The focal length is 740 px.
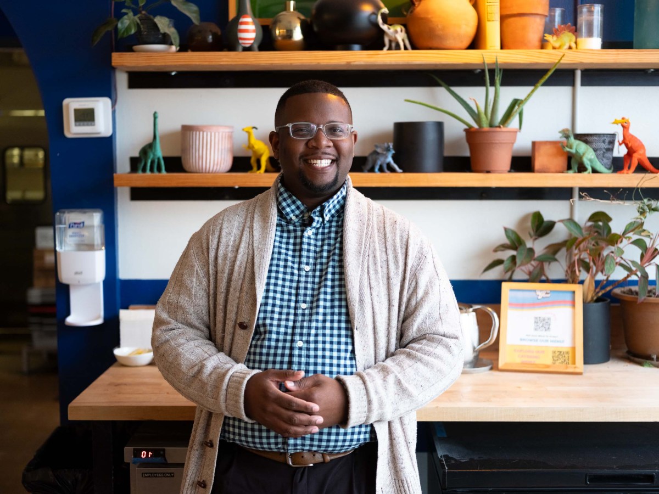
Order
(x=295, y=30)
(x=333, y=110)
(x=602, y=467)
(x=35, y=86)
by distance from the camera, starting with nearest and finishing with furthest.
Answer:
1. (x=333, y=110)
2. (x=602, y=467)
3. (x=295, y=30)
4. (x=35, y=86)

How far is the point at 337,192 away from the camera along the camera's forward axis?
1692 millimetres

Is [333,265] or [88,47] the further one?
[88,47]

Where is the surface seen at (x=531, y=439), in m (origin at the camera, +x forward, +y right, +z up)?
(2.23, 0.61, -0.58)

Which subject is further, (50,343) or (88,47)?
(50,343)

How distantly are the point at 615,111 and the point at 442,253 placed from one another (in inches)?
31.9

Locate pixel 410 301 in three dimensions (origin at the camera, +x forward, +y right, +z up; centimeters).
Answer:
(162, 18, -12)

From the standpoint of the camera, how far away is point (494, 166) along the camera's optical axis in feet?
8.26

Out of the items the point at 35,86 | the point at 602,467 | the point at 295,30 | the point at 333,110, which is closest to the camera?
the point at 333,110

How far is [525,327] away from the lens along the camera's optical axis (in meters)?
2.51

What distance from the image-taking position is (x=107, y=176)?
2688mm

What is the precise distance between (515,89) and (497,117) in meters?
0.20

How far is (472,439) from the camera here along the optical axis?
2.23 m

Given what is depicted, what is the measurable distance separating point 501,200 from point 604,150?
396mm

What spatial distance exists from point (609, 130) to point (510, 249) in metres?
0.57

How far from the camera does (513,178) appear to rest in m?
2.50

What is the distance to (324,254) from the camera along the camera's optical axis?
5.44ft

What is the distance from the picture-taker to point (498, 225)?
8.98ft

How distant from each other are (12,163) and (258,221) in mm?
4280

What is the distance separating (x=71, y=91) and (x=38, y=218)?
10.1ft

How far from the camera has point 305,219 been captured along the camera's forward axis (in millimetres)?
1698

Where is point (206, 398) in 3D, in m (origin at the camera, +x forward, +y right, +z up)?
(1.53, -0.25, -0.31)

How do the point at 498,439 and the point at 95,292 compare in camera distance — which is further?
the point at 95,292
